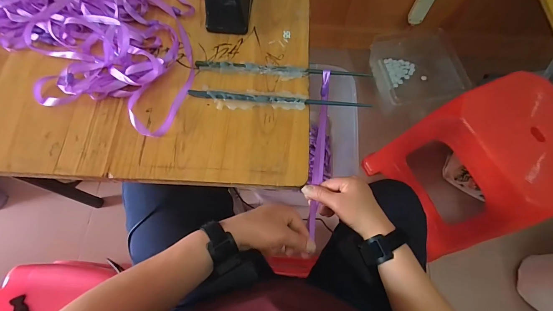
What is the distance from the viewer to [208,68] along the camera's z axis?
39.4 cm

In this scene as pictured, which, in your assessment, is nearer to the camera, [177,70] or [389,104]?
[177,70]

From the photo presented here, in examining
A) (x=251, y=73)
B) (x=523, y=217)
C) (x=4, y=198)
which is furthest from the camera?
(x=4, y=198)

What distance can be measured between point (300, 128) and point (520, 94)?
0.58 metres

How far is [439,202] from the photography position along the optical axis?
1183 millimetres

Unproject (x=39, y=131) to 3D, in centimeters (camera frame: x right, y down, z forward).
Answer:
(-29.3, -2.9, 35.8)

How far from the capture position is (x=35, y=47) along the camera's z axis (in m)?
0.40

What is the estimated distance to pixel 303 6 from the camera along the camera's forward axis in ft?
1.47

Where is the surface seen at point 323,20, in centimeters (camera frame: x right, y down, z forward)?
(20.4, -58.2, 124.3)

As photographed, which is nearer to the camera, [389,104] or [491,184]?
[491,184]

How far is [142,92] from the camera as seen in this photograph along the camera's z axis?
37.5 cm

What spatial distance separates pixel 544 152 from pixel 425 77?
0.69m

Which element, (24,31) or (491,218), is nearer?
(24,31)

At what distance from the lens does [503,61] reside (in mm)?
1370

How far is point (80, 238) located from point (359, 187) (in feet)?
3.53

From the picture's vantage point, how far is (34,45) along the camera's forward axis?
15.84 inches

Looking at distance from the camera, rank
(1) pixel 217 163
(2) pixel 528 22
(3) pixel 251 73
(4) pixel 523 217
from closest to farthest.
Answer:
(1) pixel 217 163 → (3) pixel 251 73 → (4) pixel 523 217 → (2) pixel 528 22

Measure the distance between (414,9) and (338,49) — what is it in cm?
33.6

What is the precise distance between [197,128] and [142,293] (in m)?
0.20

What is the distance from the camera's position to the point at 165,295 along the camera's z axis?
0.34m

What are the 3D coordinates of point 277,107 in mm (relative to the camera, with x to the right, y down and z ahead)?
(2, -63, 379)

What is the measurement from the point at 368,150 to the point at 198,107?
40.41 inches

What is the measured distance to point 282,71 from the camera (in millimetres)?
394
